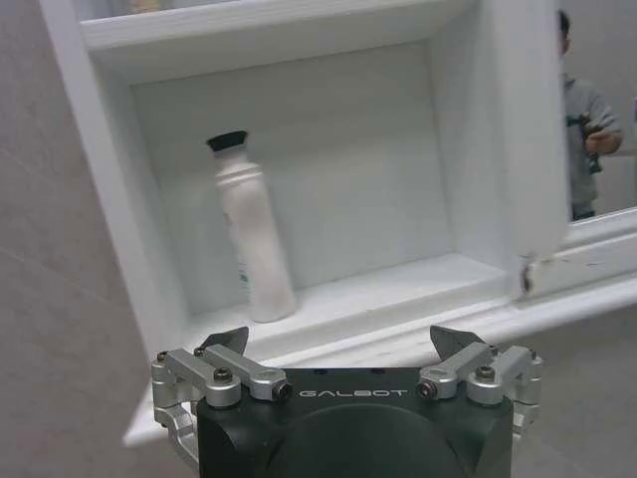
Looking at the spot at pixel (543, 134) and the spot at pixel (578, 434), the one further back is the spot at pixel (578, 434).
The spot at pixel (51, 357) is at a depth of 35cm.
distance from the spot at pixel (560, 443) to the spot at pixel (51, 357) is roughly 57cm
